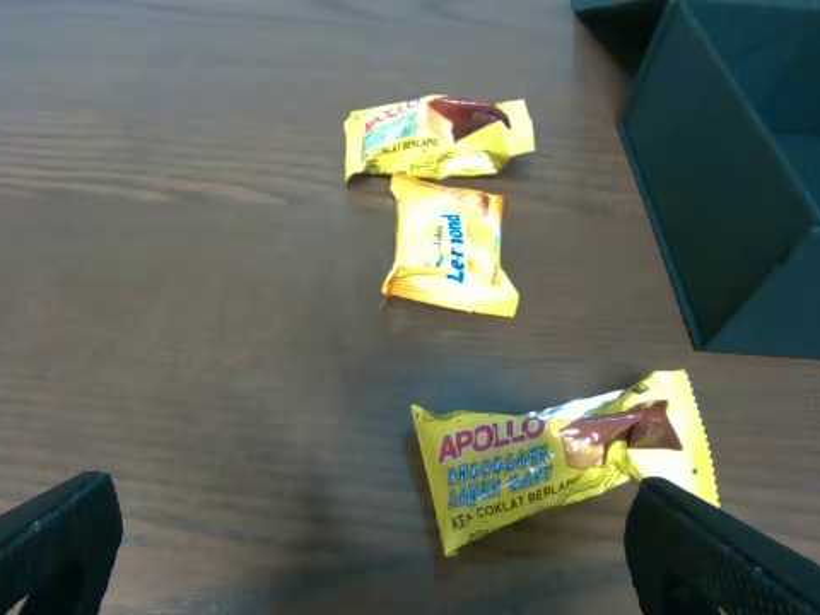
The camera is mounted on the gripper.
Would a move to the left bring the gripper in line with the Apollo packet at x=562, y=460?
no
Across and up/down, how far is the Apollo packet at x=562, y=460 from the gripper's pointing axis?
right 0.065 m, down 0.054 m
